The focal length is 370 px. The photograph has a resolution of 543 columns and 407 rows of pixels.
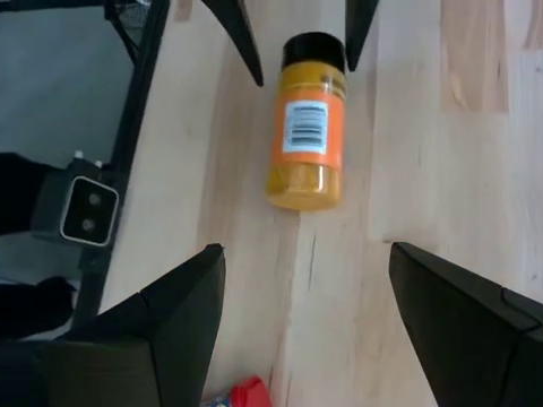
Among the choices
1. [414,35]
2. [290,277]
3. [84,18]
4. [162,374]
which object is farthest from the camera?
[84,18]

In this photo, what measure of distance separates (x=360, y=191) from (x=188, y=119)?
0.148m

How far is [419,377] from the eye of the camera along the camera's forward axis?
212mm

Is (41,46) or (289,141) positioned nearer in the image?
(289,141)

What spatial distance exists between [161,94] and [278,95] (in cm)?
12.5

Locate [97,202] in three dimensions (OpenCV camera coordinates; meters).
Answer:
(-0.122, 0.000, 0.262)

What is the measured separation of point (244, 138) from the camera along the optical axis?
28.0cm

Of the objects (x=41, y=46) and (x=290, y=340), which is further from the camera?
(x=41, y=46)

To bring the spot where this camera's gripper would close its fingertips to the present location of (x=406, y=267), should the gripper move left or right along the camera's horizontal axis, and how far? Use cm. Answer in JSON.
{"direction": "right", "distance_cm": 2.6}

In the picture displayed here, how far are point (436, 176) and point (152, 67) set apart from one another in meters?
0.247

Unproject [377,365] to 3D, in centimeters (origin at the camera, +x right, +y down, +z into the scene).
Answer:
(6.3, 9.7, 21.8)

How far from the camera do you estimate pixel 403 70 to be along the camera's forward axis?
0.864 ft

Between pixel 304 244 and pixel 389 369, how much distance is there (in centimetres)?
9.1

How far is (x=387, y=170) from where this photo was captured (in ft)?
0.812

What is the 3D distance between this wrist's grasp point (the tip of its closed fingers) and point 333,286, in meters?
0.135

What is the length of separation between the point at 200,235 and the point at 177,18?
0.655ft

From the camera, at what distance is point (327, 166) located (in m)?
0.215

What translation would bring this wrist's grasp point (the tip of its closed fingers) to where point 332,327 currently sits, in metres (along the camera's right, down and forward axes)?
(0.024, 0.059, 0.121)

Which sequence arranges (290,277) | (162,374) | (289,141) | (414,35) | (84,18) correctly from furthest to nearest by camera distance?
(84,18) > (414,35) > (290,277) > (289,141) > (162,374)

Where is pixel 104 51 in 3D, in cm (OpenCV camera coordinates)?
(-65.0, -59.3, 144.6)

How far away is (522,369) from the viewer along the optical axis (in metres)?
0.061

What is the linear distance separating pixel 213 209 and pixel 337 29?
169 mm

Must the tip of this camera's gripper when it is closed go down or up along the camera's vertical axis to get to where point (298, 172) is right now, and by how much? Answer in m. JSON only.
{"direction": "up", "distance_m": 0.036}

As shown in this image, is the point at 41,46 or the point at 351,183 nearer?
the point at 351,183

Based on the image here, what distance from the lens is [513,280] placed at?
21.2 centimetres

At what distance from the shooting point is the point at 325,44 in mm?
228

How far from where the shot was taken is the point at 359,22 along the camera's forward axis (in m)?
0.214
